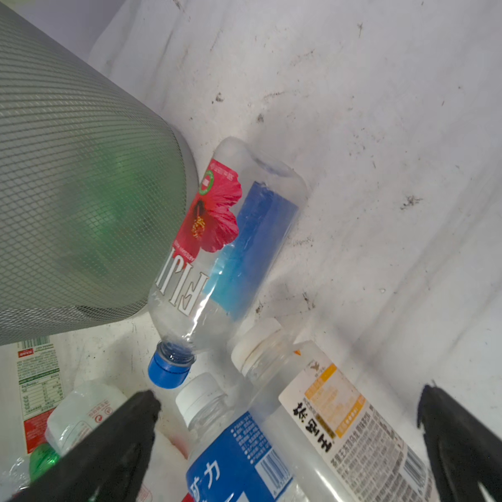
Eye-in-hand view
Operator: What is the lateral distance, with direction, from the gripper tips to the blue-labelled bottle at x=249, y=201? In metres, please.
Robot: left by 0.024 meters
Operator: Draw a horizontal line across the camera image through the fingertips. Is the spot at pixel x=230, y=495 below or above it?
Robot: below
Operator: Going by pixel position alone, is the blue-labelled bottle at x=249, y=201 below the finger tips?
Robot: no
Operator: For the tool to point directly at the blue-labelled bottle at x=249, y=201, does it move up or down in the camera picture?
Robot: up
